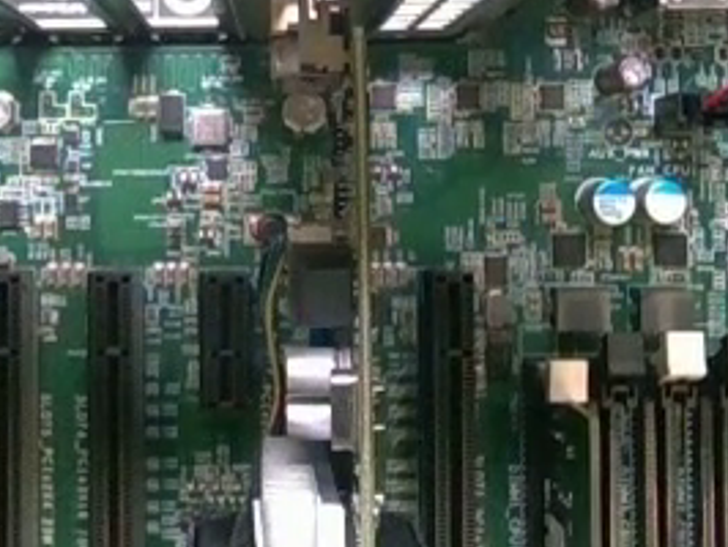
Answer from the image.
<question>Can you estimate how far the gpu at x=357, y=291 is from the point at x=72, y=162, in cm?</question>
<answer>7.8 cm</answer>
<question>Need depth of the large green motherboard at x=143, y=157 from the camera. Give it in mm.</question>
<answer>202 mm</answer>
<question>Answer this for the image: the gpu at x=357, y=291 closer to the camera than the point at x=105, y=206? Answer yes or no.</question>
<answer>Yes</answer>
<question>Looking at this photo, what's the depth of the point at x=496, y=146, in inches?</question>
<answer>8.2 in</answer>
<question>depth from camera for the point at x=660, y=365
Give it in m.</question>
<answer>0.199 m</answer>
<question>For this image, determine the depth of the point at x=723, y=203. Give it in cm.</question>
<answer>21.2 cm</answer>
